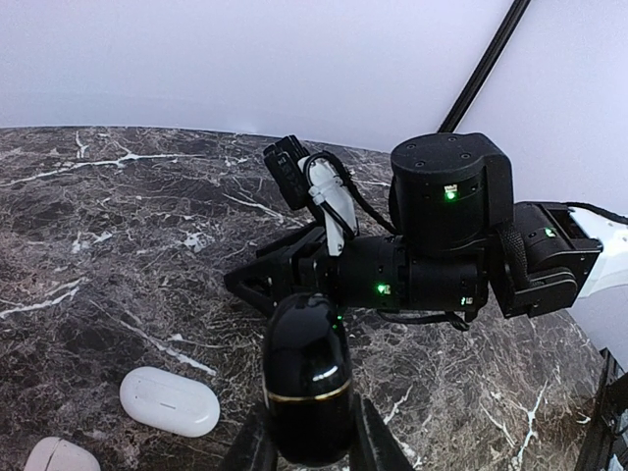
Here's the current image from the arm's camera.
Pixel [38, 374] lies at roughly 0.166 meters from the camera.
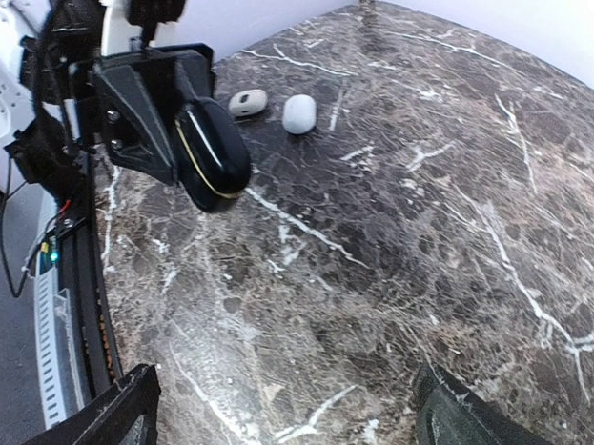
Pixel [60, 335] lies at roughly 0.290 meters from the camera.
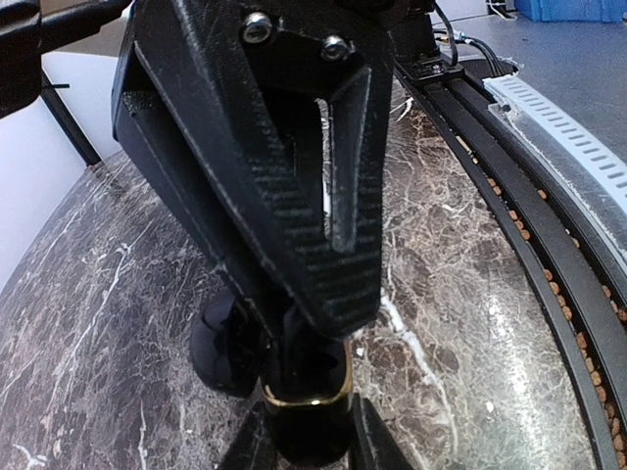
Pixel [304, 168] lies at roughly 0.094 meters from the camera.
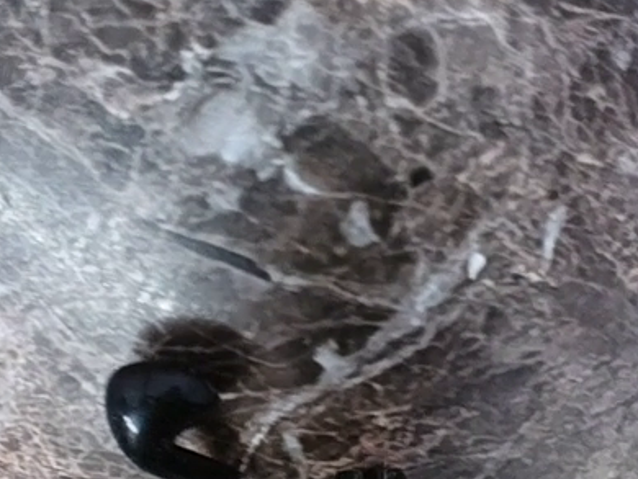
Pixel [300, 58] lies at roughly 0.076 meters from the camera.
